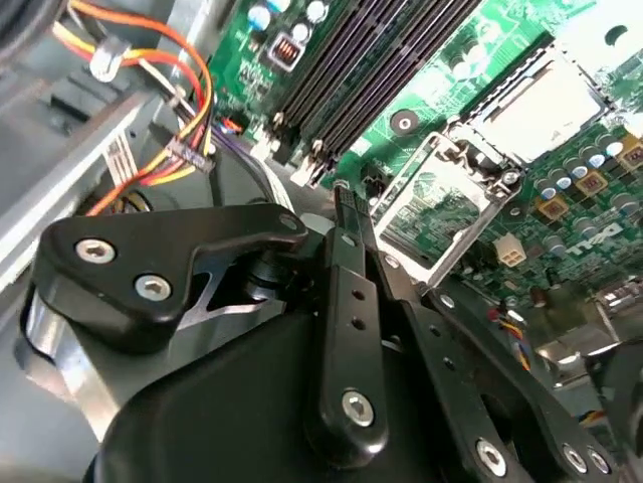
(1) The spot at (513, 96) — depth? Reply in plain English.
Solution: Roughly 15.4 cm from the viewpoint.
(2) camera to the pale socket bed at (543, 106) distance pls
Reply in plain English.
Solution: Its depth is about 15.4 cm.
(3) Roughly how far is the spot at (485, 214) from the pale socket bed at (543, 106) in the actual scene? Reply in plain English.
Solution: I get 5.4 cm.
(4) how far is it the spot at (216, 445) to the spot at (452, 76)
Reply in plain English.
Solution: roughly 15.4 cm
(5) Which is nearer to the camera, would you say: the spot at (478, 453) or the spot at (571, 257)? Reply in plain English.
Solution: the spot at (478, 453)
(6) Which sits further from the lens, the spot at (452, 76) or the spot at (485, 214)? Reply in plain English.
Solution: The spot at (485, 214), by depth.
